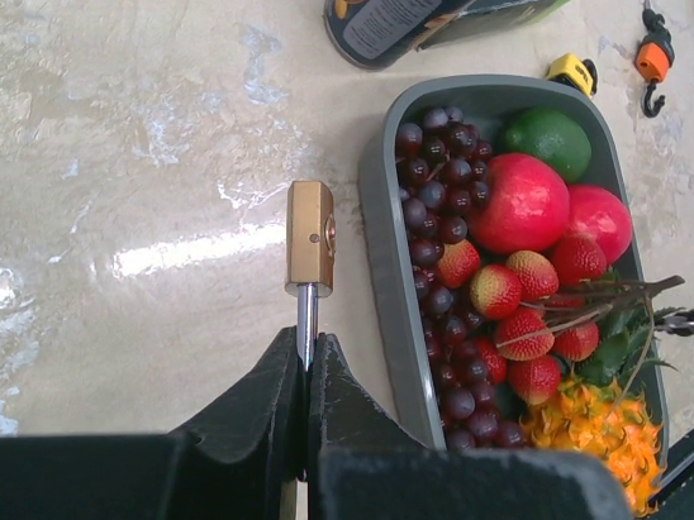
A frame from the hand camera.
1. The surface at (105, 172) is how far from the camera?
A) 283 mm
B) 177 mm
A
2. Could you estimate how far the surface at (70, 416) is from the camera?
A) 83 mm
B) 47 mm
C) 147 mm
D) 261 mm
D
3. How far away does the surface at (497, 89) sit from the point where this was shot?
A) 202 mm
B) 378 mm
B
4. Give the depth of the surface at (61, 377) relative to the camera.
A) 86 mm
B) 261 mm
C) 180 mm
D) 124 mm
B
5. How far into the scene is the surface at (184, 10), counting from the camera?
A) 168 mm
B) 317 mm
B
